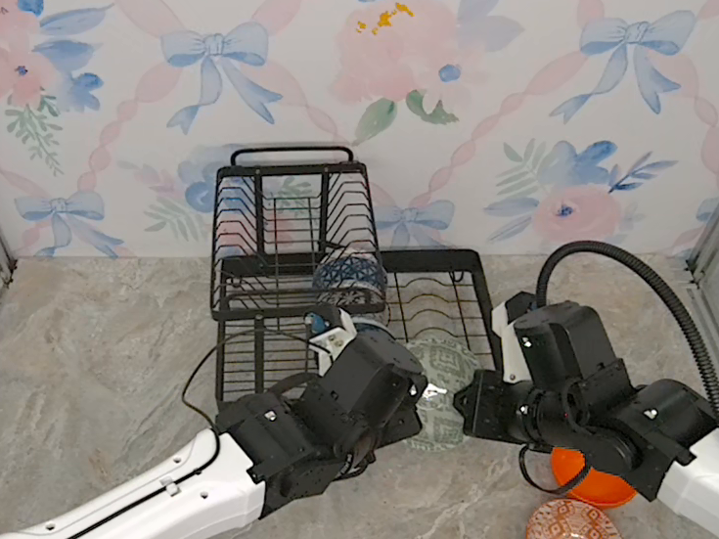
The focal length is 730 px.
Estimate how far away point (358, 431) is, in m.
0.581
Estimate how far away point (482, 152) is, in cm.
109.6
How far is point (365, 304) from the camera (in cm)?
84.4
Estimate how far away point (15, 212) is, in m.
1.183
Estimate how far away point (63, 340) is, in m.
1.126
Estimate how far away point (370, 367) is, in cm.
55.1
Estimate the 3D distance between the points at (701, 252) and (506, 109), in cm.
45.7
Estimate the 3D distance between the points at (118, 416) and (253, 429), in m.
0.546
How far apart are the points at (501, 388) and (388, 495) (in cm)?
32.1
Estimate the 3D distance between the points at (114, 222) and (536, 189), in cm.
68.3
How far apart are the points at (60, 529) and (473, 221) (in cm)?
91.5
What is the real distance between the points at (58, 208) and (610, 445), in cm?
94.9
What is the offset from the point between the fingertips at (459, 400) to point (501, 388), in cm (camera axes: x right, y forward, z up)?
2.0, -9.9, 2.0
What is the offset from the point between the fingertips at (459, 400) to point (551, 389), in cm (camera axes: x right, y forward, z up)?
3.8, -19.0, 2.5
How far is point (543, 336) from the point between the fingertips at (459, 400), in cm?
21.7
